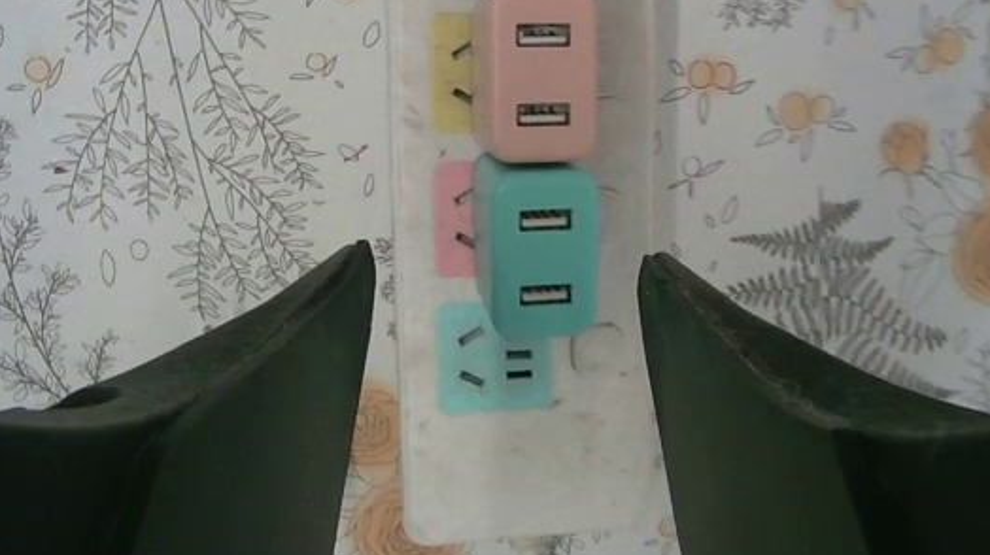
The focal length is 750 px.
**Question:** Suppose the picture is drawn on a screen starting at its top row. Which shows up first, the teal USB plug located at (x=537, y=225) or the power strip?
**Answer:** the teal USB plug

**Question:** Pulling a blind down over this picture from the top, which disappears first: the teal USB plug or the power strip?
**Answer:** the teal USB plug

